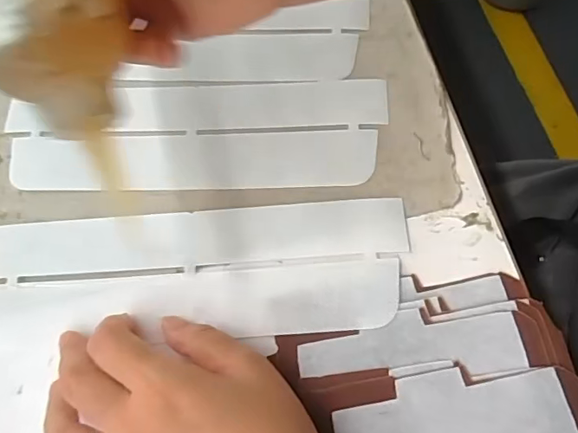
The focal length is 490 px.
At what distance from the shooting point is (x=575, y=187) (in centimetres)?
41.4

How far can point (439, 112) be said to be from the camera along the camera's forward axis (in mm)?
279

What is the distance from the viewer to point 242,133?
290 mm

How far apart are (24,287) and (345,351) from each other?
0.17 metres

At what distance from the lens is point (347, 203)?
0.27 m

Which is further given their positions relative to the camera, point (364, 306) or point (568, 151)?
point (568, 151)

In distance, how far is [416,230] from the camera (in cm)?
26.0

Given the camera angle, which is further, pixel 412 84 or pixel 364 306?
pixel 412 84

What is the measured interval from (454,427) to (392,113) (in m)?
0.17

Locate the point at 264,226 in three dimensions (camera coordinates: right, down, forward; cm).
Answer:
(-1.3, 0.5, 26.5)

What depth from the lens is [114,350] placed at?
0.672 ft

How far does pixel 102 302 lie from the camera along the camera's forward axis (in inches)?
10.18

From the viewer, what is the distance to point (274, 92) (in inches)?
11.72

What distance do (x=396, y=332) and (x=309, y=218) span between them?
0.07 m

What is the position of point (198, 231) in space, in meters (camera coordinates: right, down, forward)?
(-0.049, 0.008, 0.268)

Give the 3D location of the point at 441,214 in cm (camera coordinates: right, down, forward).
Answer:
(8.2, -0.1, 26.1)

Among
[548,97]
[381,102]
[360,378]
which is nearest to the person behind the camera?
[360,378]

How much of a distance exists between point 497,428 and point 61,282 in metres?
0.23

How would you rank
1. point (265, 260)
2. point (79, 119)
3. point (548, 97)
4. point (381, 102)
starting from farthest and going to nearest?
1. point (548, 97)
2. point (381, 102)
3. point (265, 260)
4. point (79, 119)

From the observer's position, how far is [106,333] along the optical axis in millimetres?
210

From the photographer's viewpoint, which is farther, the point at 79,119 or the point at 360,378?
the point at 360,378

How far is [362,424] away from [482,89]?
1.12 meters

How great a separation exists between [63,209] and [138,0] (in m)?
0.12
